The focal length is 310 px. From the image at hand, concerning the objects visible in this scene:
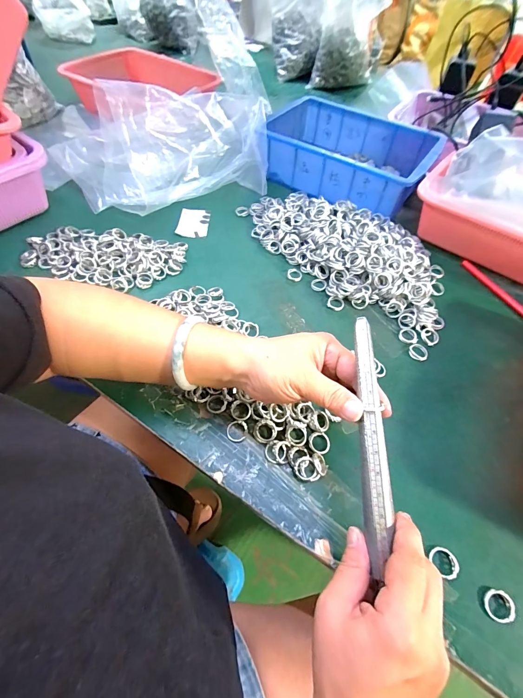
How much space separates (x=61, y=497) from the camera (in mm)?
168

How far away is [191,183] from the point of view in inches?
21.42

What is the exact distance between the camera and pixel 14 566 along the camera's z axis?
0.450 ft

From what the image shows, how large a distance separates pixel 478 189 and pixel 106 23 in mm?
1405

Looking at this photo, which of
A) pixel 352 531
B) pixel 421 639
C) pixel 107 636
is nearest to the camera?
pixel 107 636

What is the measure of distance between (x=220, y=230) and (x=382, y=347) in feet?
1.060

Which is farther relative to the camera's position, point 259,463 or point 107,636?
point 259,463

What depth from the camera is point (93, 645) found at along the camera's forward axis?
14.0cm

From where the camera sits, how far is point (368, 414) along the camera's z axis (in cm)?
23.0

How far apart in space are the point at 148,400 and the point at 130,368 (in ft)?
0.244

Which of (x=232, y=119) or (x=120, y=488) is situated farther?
(x=232, y=119)

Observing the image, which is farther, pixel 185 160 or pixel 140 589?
pixel 185 160

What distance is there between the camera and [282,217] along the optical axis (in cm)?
50.4

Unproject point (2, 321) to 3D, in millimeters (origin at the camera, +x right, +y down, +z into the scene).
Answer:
(-182, -19, 220)

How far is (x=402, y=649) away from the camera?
0.549 ft

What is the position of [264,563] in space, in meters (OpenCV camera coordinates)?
(0.007, 0.603, 0.879)

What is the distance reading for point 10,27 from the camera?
38.6 centimetres

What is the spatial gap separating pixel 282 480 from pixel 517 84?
89.0 cm

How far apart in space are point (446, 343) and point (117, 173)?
1.979 ft

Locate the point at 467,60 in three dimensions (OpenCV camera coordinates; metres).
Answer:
(0.433, -0.607, 0.658)

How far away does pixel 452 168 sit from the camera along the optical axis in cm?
50.8

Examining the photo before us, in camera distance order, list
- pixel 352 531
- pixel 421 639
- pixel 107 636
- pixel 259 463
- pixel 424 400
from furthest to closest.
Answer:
pixel 424 400 → pixel 259 463 → pixel 352 531 → pixel 421 639 → pixel 107 636

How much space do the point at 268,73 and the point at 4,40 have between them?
78.7cm
